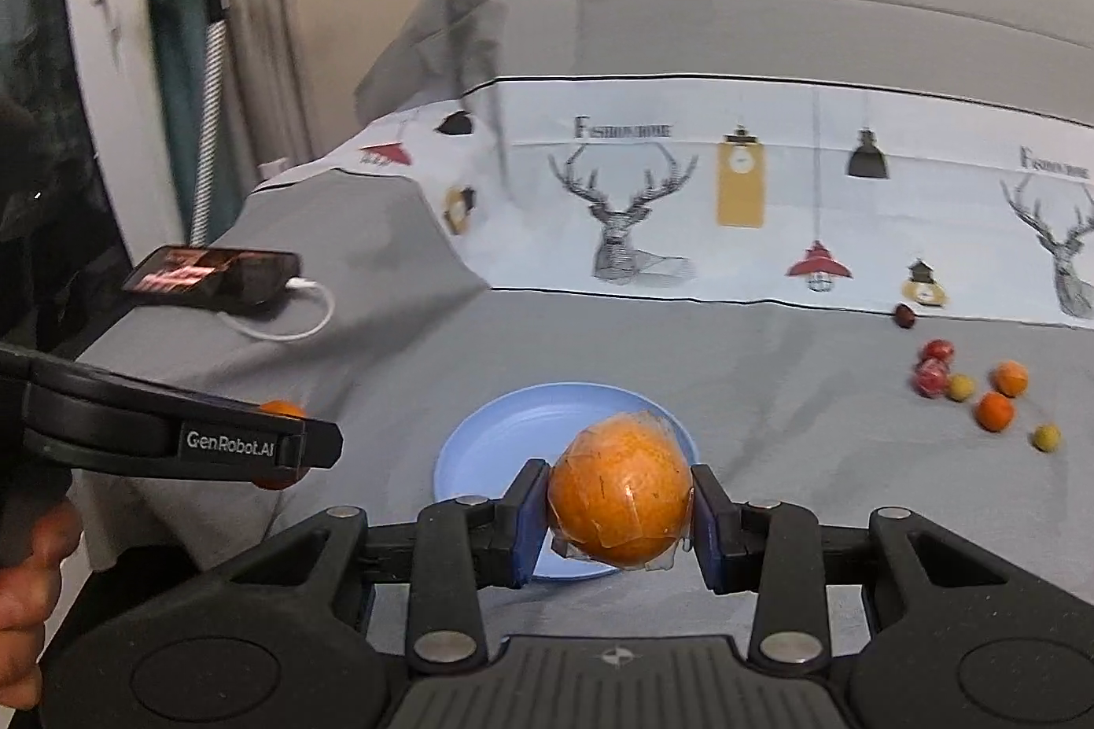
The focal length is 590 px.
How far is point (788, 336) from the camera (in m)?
0.613
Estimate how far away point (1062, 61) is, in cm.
61.2
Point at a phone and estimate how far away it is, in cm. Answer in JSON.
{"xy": [242, 282], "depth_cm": 40.2}
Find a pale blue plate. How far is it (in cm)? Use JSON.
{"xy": [527, 424], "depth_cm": 50.3}
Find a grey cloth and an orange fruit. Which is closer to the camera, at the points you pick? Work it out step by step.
Grey cloth: pixel (802, 406), depth ≈ 52.5 cm
Orange fruit: pixel (618, 491), depth ≈ 12.5 cm
Compare the depths: 12.5 < 52.5
Closer to the camera: orange fruit
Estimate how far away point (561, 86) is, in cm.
74.9
